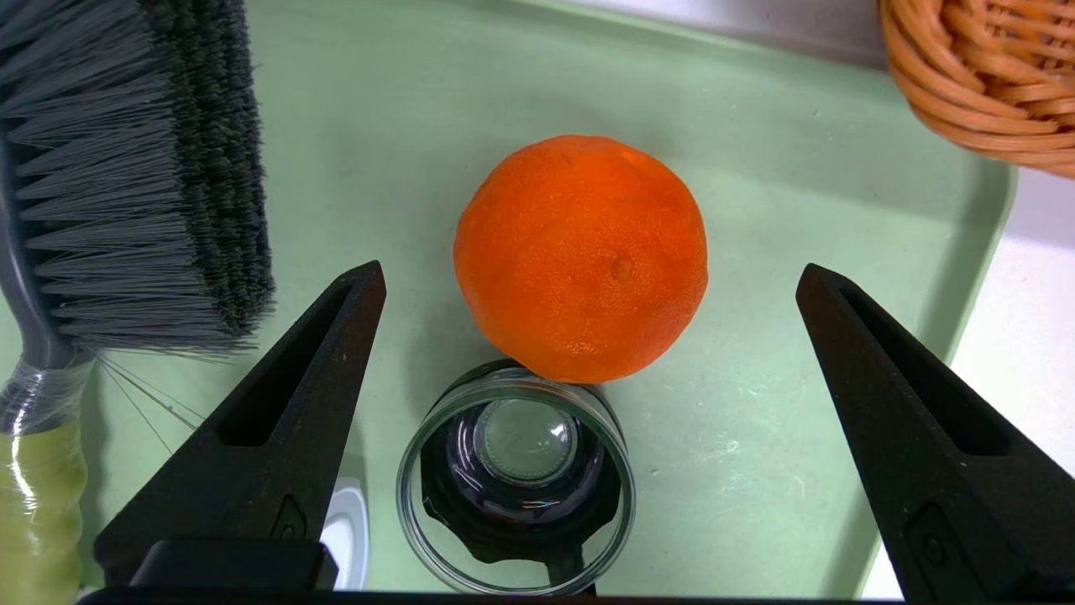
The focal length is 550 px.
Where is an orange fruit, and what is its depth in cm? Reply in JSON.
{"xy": [580, 234], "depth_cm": 13.3}
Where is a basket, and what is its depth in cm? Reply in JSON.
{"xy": [979, 51], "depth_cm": 10.9}
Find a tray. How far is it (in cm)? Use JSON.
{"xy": [412, 86], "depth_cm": 19.5}
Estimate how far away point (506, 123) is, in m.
0.196
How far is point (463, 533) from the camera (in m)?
0.197
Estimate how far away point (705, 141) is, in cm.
19.3
